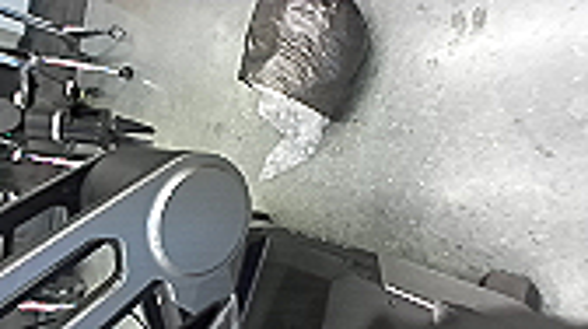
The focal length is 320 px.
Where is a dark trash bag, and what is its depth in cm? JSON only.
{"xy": [306, 54], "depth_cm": 67.1}
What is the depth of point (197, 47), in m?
1.252
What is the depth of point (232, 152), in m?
1.038
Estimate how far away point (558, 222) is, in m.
0.512
